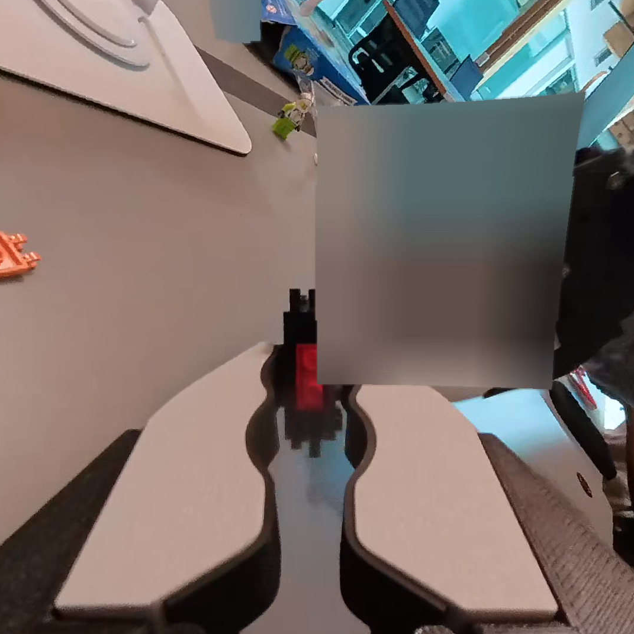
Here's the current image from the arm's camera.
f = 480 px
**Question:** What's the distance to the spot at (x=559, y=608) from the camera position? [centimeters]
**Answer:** 5.9

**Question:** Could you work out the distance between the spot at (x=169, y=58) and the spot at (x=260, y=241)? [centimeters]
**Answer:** 15.9

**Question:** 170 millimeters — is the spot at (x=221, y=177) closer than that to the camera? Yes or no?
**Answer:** no

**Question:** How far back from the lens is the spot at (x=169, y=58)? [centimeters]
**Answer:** 37.4

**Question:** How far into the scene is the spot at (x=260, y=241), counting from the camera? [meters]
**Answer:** 0.325

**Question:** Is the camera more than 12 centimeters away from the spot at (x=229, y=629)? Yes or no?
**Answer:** no

